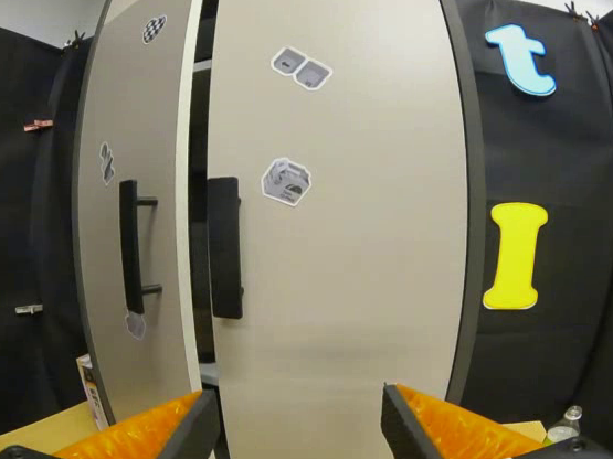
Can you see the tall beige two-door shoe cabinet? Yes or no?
Yes
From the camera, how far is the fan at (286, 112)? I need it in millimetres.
Not in frame
